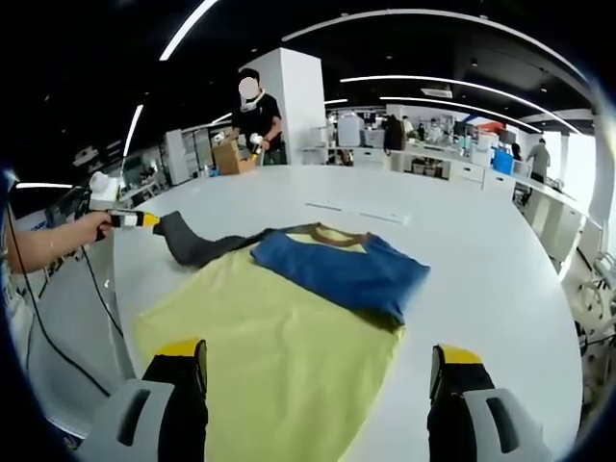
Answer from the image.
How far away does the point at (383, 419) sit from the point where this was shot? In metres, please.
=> 0.128
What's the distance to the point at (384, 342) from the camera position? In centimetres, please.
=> 20.4
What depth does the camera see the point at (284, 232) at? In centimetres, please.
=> 44.7
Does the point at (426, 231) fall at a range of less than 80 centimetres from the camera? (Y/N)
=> Y.
